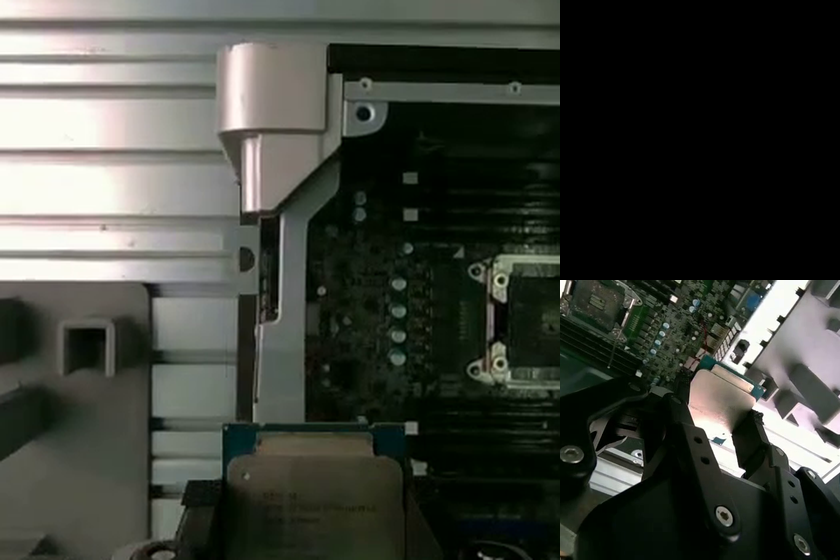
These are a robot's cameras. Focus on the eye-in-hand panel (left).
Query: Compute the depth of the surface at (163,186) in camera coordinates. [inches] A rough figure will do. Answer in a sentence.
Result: The z-distance from the camera to the surface at (163,186) is 15 in.
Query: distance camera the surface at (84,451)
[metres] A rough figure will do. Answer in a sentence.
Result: Seen from the camera, the surface at (84,451) lies at a depth of 0.37 m.
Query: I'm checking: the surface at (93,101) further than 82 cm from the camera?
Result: No
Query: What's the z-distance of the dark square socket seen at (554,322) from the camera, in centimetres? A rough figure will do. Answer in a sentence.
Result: The camera is separated from the dark square socket seen at (554,322) by 36 cm.
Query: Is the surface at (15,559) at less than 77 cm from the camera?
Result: Yes
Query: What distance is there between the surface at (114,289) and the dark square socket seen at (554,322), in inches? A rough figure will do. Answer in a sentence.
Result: Taking depth into account, the surface at (114,289) and the dark square socket seen at (554,322) are 10 in apart.
